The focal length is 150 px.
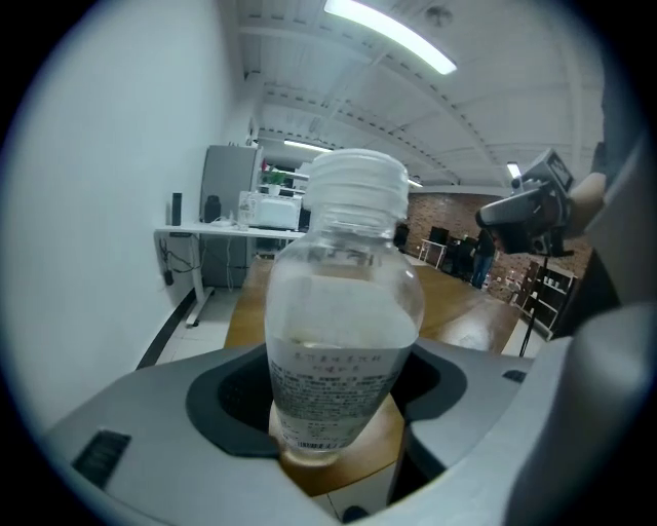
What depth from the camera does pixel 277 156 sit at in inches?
161.36

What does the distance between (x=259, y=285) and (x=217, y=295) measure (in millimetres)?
1410

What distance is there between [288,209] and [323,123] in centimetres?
302.3

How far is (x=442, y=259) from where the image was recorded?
412.0 centimetres

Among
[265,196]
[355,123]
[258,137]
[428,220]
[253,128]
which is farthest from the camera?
[428,220]

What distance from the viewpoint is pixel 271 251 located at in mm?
3115

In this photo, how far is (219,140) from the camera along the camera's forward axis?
1240 mm

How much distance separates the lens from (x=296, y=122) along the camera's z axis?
8.922ft

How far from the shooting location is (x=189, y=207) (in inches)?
40.02

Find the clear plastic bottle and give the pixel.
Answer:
(344, 338)

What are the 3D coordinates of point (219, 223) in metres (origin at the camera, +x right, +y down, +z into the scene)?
(-0.788, -0.266, 0.950)

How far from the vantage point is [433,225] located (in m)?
4.49

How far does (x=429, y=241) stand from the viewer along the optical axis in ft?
14.30

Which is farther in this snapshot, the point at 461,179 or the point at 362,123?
the point at 461,179

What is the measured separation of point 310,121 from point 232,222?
126.18 inches

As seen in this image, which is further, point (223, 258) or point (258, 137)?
point (258, 137)

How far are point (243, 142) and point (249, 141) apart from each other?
0.36 metres

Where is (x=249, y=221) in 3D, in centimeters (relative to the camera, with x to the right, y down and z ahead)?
(-57.8, -28.6, 103.0)
